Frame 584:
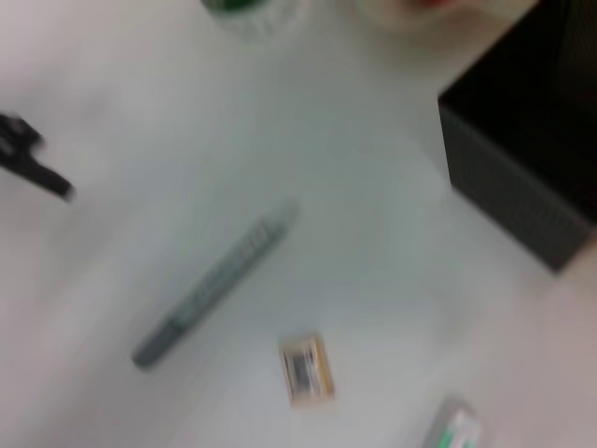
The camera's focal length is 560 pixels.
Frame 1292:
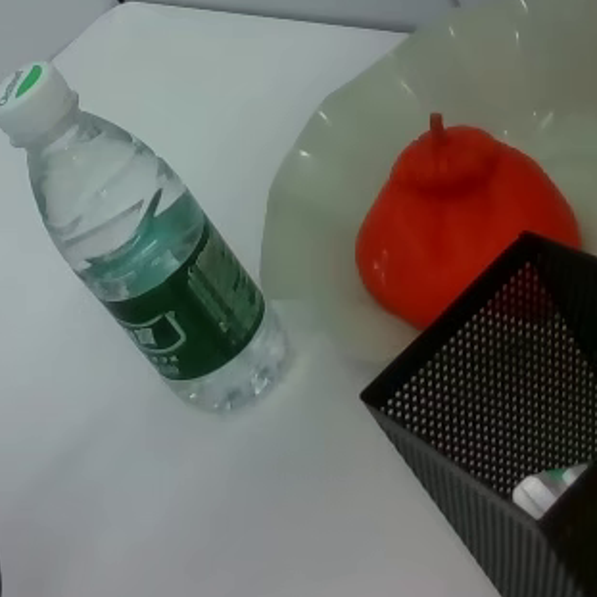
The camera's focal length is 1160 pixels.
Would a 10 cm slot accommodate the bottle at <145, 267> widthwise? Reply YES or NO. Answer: YES
